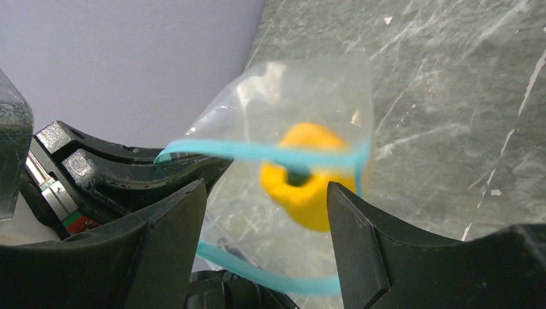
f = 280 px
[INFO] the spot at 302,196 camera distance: 19.4 centimeters.
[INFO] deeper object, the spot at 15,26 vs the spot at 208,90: The spot at 208,90.
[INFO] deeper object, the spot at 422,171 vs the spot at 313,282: The spot at 313,282.
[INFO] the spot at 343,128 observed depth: 40.6 centimeters.
